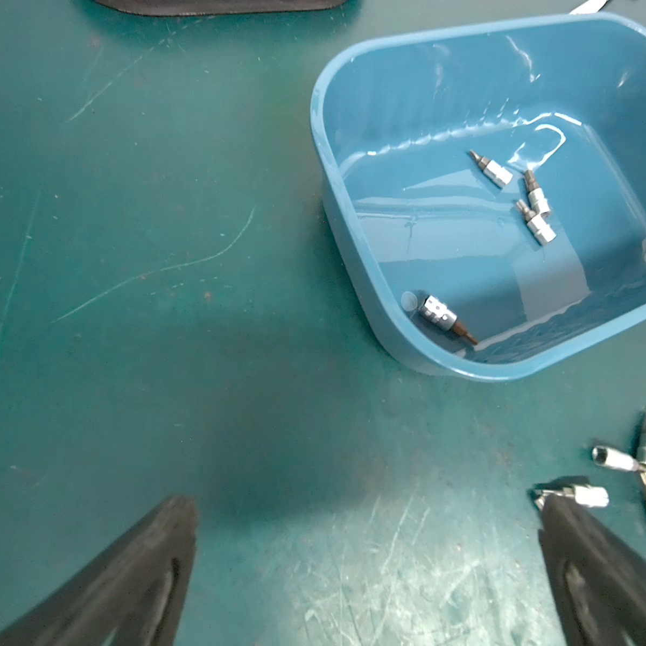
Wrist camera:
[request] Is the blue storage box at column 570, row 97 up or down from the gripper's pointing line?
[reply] up
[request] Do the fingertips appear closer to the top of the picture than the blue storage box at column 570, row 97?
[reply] no
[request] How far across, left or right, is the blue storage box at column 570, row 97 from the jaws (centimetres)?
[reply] right: 14.5 centimetres
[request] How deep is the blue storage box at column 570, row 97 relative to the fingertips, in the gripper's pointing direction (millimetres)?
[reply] 235 millimetres
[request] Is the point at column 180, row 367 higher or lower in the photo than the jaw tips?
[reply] higher
